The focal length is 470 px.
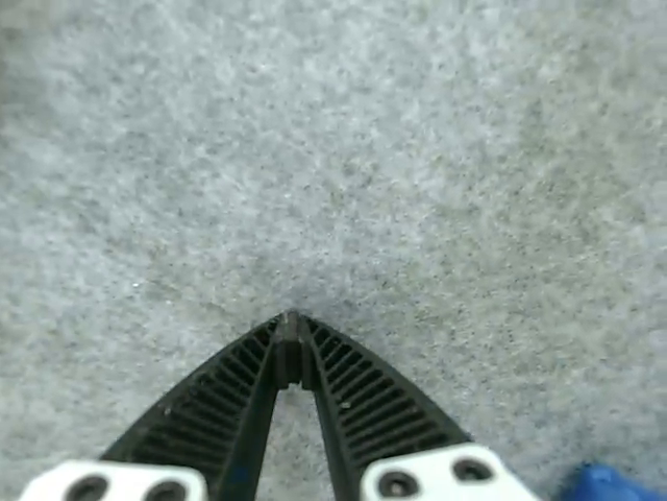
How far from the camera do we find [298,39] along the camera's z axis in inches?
4.11

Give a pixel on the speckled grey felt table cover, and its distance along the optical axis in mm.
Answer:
[344, 135], 111 mm

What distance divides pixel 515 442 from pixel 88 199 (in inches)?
5.14

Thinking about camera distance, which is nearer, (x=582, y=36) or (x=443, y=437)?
(x=443, y=437)

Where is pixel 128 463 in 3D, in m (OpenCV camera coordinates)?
(-0.030, 0.034, 0.075)

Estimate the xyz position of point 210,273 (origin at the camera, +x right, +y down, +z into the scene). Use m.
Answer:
(-0.028, 0.007, 0.118)

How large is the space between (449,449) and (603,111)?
0.087 meters

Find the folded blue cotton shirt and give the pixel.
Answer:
(608,485)

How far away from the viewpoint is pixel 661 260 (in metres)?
0.123

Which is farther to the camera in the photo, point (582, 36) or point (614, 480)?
point (614, 480)

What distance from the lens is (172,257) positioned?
0.382 ft

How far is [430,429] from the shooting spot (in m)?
0.085

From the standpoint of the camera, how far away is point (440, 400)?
5.15 inches

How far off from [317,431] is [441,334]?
44mm

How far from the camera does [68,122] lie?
0.351ft

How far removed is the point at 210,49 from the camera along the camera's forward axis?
0.342 ft

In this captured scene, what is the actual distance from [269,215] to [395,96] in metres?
0.040

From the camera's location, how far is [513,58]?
0.355ft
